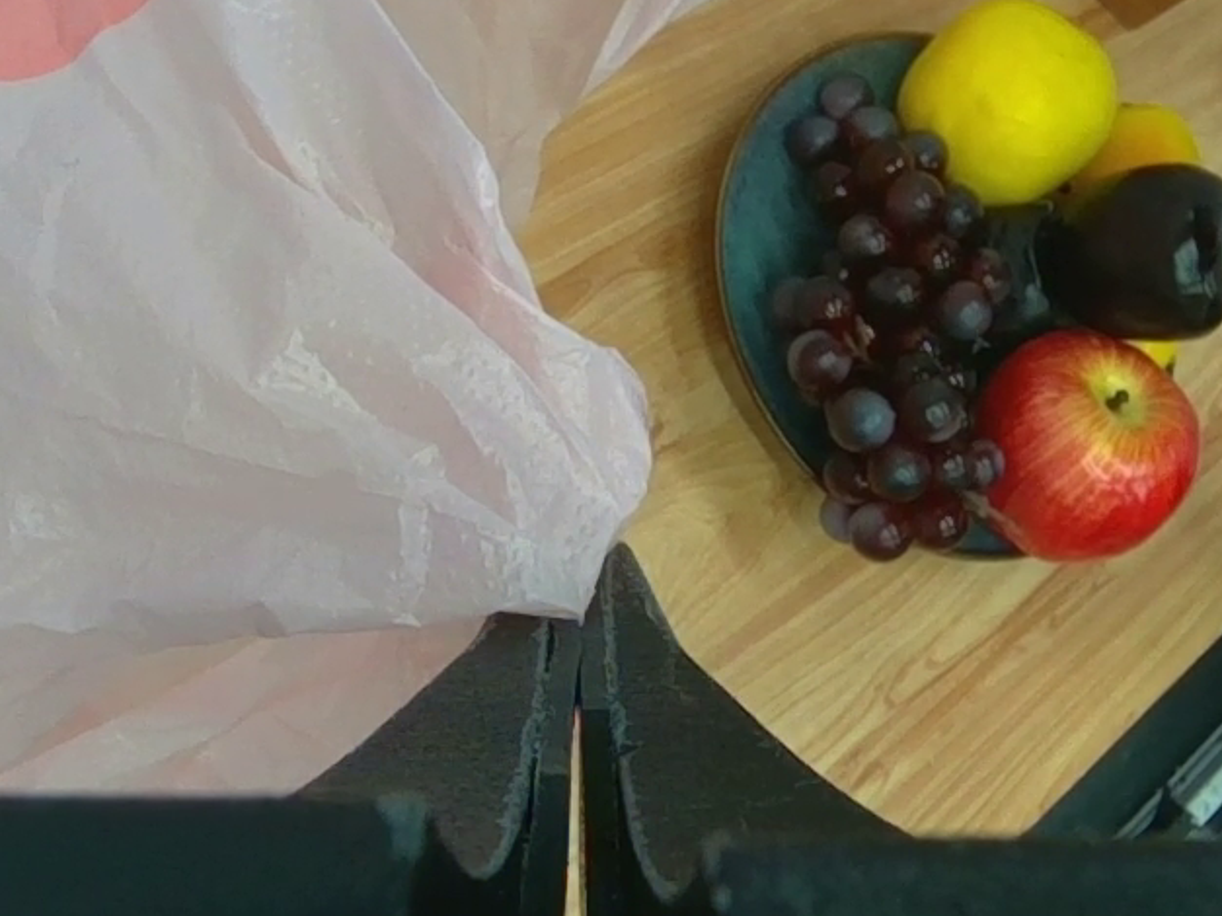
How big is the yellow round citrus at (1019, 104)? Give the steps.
True size ≈ 7.1 cm
Opposite edges: (951, 22), (1075, 172)
Size in the image = √((1075 − 951)² + (172 − 22)²) = 195 px
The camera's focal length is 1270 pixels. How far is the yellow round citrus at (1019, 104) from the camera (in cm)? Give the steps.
Distance from the camera = focal length × true size ÷ size in the image = 1270 × 7.1 ÷ 195 = 46.2 cm
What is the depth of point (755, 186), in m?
0.469
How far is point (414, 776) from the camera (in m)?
0.082
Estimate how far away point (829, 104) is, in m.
0.479
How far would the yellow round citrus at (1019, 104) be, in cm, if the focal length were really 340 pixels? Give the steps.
Distance from the camera = focal length × true size ÷ size in the image = 340 × 7.1 ÷ 195 = 12.4 cm
